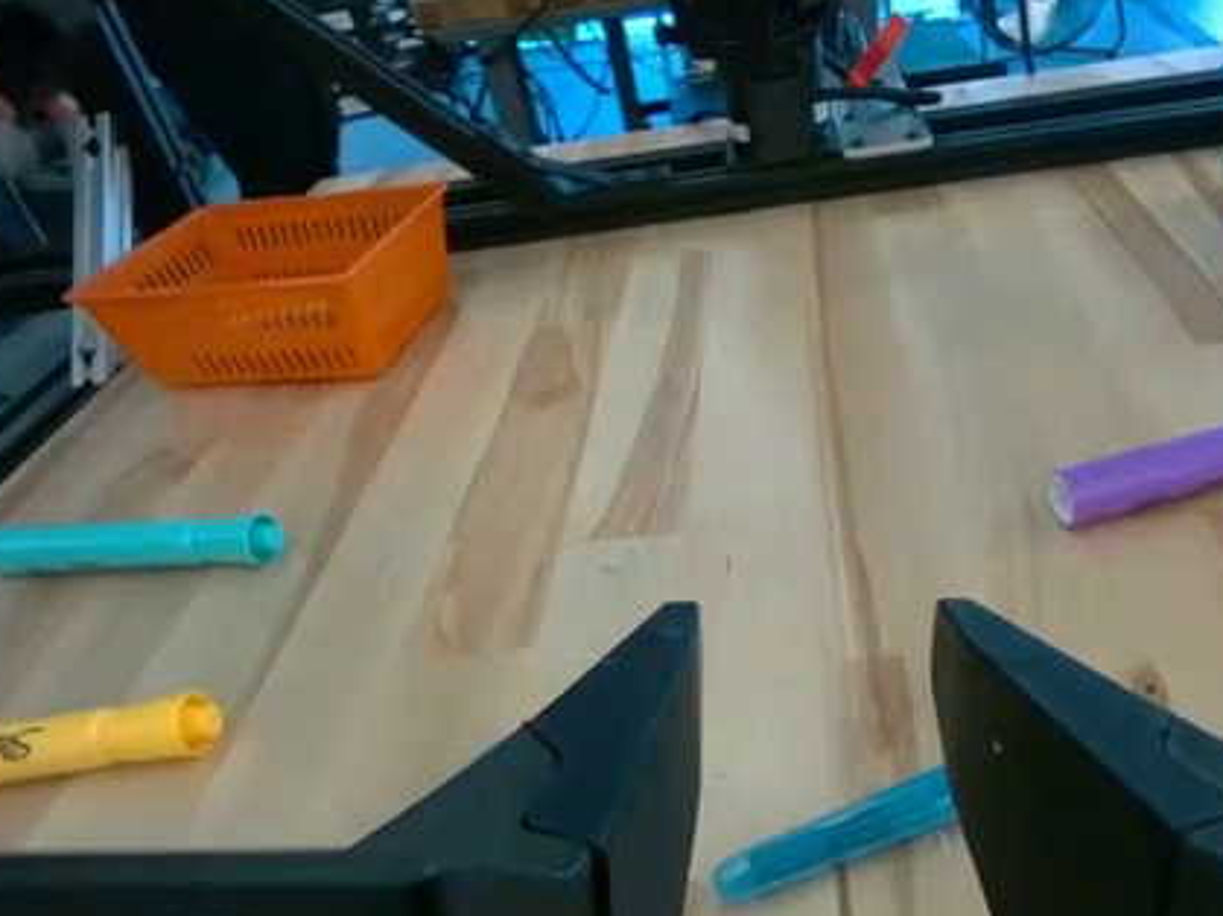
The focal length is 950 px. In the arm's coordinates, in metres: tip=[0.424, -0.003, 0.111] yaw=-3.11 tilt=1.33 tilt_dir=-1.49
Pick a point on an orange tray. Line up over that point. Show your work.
Orange tray: pixel (278, 290)
Where the gripper would land: below the image
Offset right in the image ≈ -0.233 m
Offset up in the image ≈ 0.320 m
Image right, in the arm's axes = (cos(yaw), sin(yaw)) = (cos(-3.11), sin(-3.11)) = (-1.000, -0.032)
Image up, in the arm's axes = (-sin(yaw), cos(yaw)) = (0.032, -1.000)
Move = offset right · image right + offset up · image up = -0.233 · (-1.000, -0.032) + 0.320 · (0.032, -1.000) = (0.243, -0.313) m
Target = tip + move = (0.424, -0.003) + (0.243, -0.313) = (0.667, -0.316) m
Distance to move = √(0.243² + (-0.313)²) = 0.396 m
Already lined up (within 0.02 m)? 0.396 ≥ 0.02, so no
